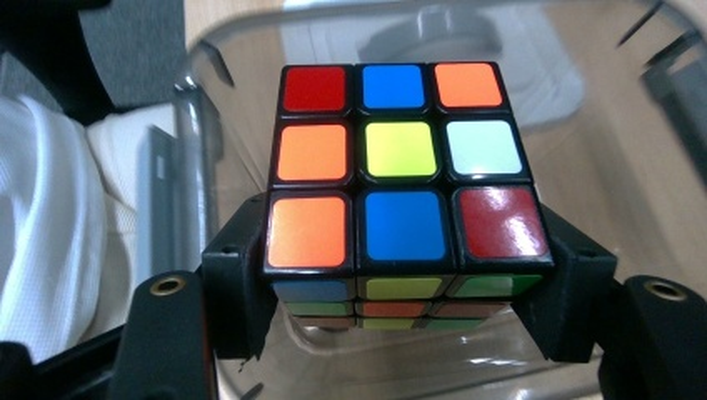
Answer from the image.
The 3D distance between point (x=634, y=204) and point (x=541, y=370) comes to 15.4 cm.
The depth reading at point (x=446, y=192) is 8.2 cm.
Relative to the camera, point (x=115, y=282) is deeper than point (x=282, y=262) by 22.1 cm.
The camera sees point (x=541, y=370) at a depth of 23.5 cm.
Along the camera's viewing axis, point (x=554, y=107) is 31.0 cm out.
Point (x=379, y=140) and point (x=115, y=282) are 30.0 cm apart.
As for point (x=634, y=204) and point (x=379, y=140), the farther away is point (x=634, y=204).
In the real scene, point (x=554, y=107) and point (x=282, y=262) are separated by 31.6 cm, point to point.
